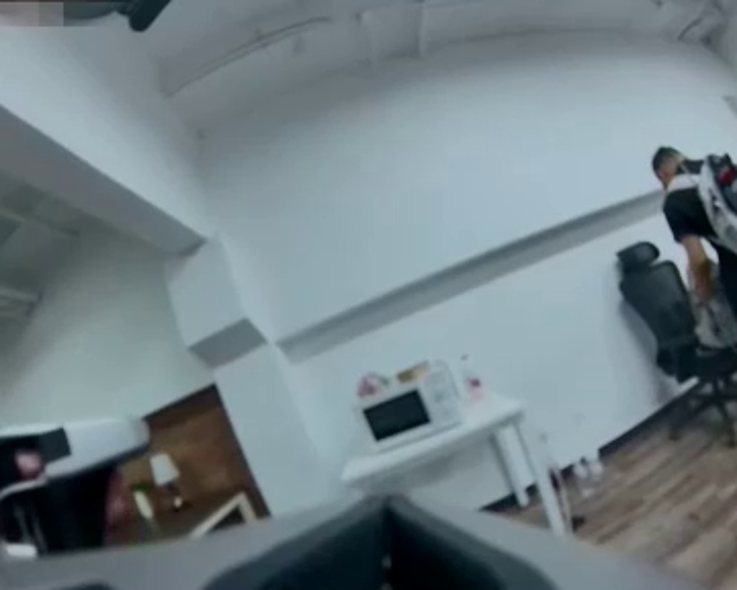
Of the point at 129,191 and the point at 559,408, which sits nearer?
the point at 129,191

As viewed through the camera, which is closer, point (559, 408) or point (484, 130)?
point (559, 408)

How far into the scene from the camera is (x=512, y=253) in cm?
178.4

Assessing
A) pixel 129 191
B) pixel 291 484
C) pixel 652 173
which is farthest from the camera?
pixel 652 173

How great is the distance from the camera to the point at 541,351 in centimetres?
164.0

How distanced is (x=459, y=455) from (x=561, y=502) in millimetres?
652

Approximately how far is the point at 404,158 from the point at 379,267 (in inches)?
28.04

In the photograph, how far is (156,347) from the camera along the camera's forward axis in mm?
1805

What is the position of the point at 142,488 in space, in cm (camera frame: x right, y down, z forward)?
(-166.0, 131.2, 165.3)

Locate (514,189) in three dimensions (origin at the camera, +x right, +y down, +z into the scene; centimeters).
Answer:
(86.8, -65.8, 172.9)

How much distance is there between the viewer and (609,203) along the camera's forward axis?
1.659 metres

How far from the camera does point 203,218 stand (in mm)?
1732

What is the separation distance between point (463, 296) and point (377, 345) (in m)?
0.583

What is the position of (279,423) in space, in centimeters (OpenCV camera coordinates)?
(-49.6, 68.7, 154.6)

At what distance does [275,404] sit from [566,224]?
2.040m

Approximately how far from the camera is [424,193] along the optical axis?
5.814 feet

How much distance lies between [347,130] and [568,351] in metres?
1.961

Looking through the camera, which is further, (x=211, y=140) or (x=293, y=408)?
(x=211, y=140)

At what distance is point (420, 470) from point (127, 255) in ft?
8.216

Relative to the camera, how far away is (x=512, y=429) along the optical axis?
156.4cm

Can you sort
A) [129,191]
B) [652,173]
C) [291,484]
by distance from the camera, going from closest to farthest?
[129,191], [291,484], [652,173]

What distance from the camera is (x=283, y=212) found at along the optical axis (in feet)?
6.040

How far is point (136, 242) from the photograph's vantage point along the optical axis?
1.989m
